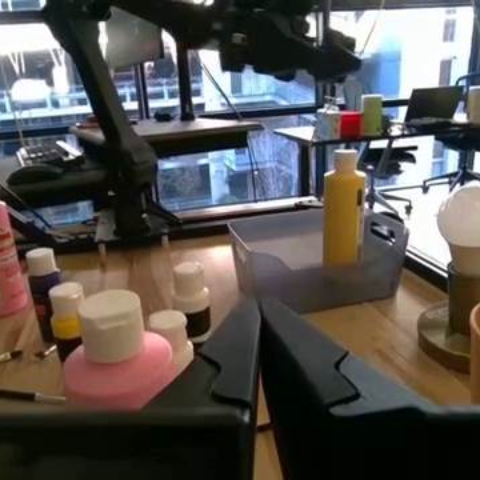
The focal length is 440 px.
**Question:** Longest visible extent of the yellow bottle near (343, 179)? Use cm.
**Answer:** That's around 13.0 cm.

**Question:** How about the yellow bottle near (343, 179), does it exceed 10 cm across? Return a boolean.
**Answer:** false

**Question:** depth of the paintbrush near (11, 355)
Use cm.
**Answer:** About 44.7 cm from the camera.

